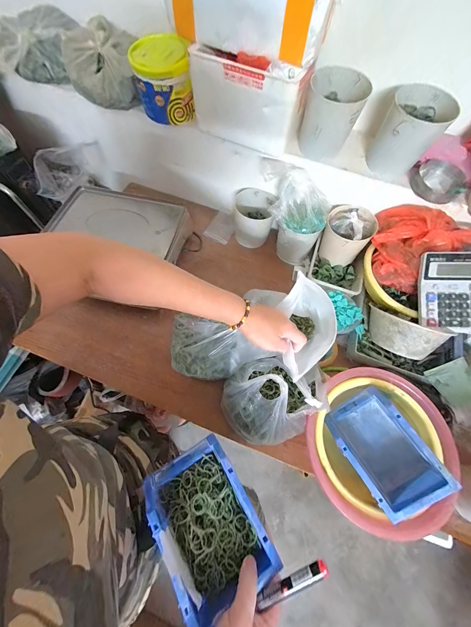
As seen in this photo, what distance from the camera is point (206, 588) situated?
300mm

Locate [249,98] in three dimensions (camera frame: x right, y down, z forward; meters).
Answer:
(0.028, -0.422, 0.464)

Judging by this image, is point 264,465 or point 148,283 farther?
point 264,465

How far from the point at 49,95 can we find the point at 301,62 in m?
0.647

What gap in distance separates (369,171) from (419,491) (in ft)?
2.053

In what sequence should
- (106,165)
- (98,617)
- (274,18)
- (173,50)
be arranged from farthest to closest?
(106,165) → (173,50) → (274,18) → (98,617)

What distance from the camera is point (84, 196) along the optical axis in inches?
24.00

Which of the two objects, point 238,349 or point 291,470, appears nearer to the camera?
point 238,349

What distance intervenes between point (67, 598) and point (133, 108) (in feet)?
2.683

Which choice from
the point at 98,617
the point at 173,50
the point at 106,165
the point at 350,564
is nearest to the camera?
the point at 98,617

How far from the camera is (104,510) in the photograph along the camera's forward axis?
0.713 ft

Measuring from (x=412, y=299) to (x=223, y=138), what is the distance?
0.570 metres

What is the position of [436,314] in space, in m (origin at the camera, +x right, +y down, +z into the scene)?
(0.411, 0.002, 0.484)

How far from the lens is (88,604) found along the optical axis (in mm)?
174

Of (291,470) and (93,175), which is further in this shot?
(291,470)

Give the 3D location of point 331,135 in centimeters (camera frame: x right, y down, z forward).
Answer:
(19.8, -36.7, 48.7)

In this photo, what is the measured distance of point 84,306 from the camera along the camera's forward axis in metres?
0.581

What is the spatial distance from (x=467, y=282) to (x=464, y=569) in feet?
4.428

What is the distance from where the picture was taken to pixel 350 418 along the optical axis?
0.499 meters

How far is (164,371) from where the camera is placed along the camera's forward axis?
545 millimetres

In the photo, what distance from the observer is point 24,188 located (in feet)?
1.984

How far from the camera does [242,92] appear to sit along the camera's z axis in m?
0.464

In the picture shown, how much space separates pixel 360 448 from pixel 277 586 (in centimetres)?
29.1
